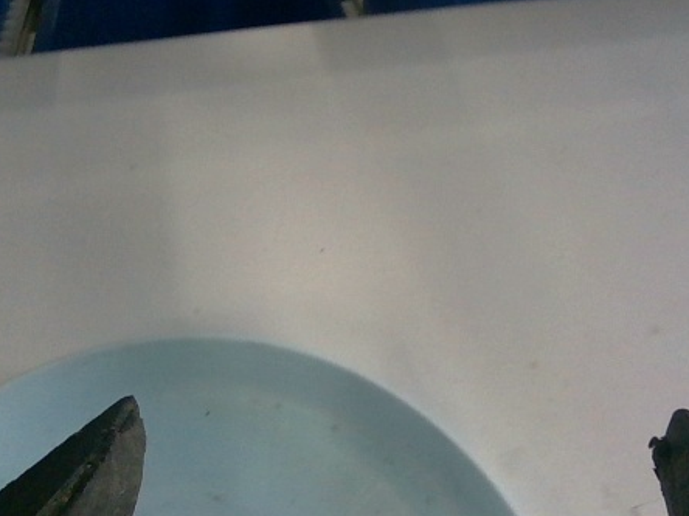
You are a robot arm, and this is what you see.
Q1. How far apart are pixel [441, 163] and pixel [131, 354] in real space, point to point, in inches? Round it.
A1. around 5 in

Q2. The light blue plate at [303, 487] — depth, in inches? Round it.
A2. around 6 in

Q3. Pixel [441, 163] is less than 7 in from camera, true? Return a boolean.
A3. false

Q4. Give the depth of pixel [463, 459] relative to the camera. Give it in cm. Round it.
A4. around 15 cm

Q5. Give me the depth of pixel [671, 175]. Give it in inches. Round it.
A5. around 9 in

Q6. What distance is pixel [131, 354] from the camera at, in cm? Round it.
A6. around 17 cm

